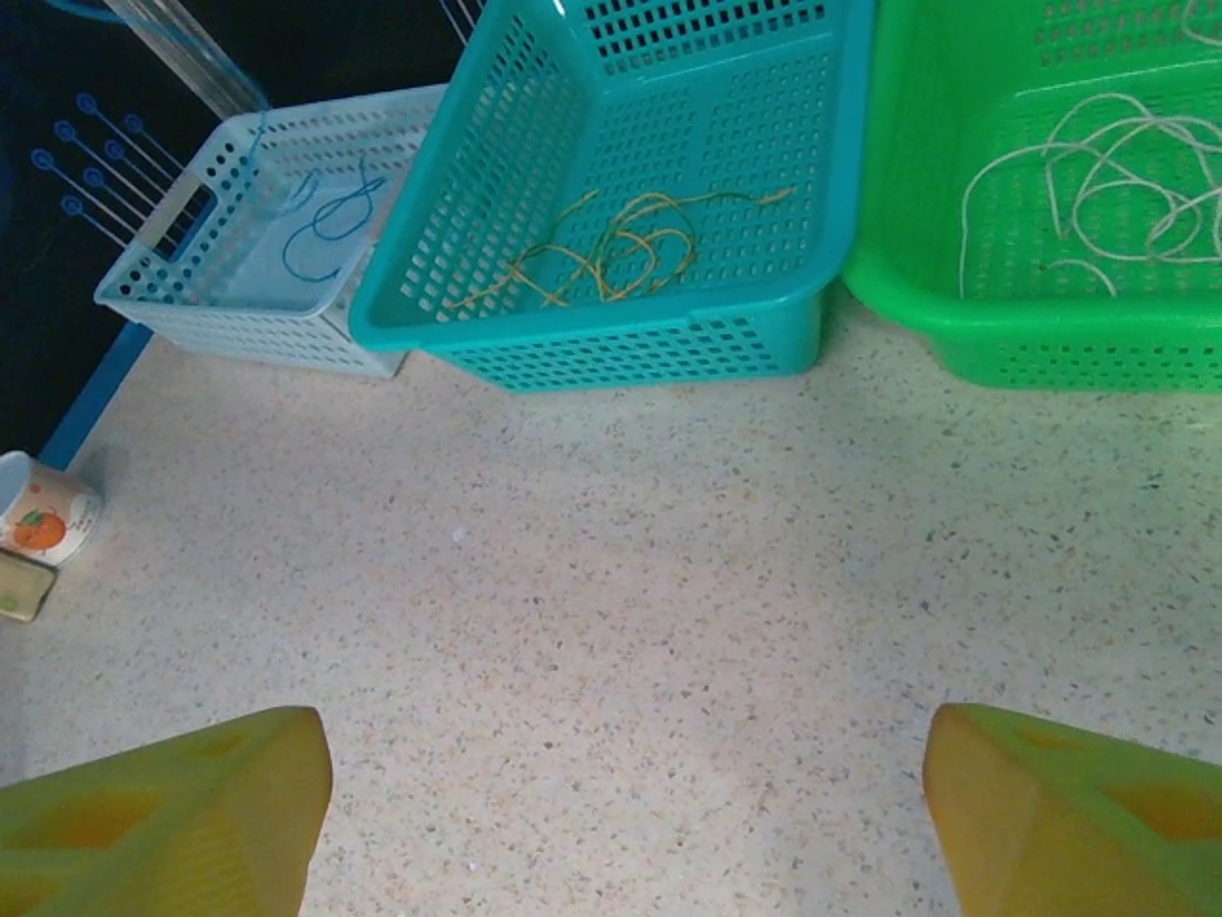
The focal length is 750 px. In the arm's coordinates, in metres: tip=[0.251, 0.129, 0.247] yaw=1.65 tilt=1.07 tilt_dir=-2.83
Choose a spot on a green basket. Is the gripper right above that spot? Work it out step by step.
Green basket: pixel (974, 81)
Where the gripper would land: (868, 874)
Gap right in the image ≈ 0.129 m
Gap up in the image ≈ 0.373 m
Image right, in the arm's axes = (cos(yaw), sin(yaw)) = (cos(1.65), sin(1.65)) = (-0.079, 0.997)
Image up, in the arm's axes = (-sin(yaw), cos(yaw)) = (-0.997, -0.079)
Move = gap right · image right + gap up · image up = 0.129 · (-0.079, 0.997) + 0.373 · (-0.997, -0.079) = (-0.382, 0.099) m
Goal = tip + move = (0.251, 0.129) + (-0.382, 0.099) = (-0.131, 0.228) m
Distance to move = √((-0.382)² + 0.099²) = 0.395 m
Lined up (within 0.02 m)? 0.395 ≥ 0.02, so no
